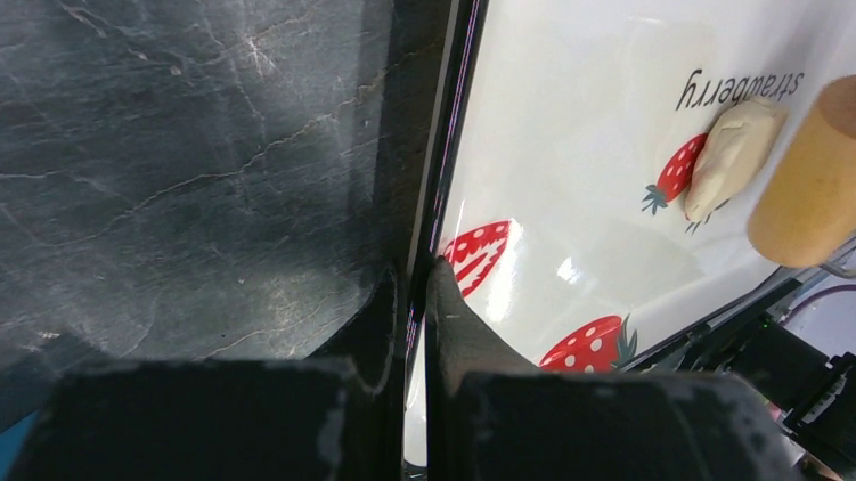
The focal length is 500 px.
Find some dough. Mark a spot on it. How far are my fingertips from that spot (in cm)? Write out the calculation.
Where the fingertips would meet: at (417, 271), depth ≈ 14.9 cm
Dough: at (733, 151), depth ≈ 21.7 cm
Ahead = object depth - fingertip depth = 21.7 - 14.9 = 6.8 cm
Right of the fingertips ≈ 13.9 cm
Down from the fingertips ≈ -4.5 cm
Distance = sqrt(ahead^2 + right^2 + down^2) = sqrt(6.8^2 + 13.9^2 + (-4.5)^2) = 16.1 cm
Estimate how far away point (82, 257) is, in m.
0.10
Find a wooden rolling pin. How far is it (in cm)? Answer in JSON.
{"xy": [828, 168], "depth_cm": 19.9}
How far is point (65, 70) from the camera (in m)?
0.08
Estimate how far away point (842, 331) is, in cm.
60.9
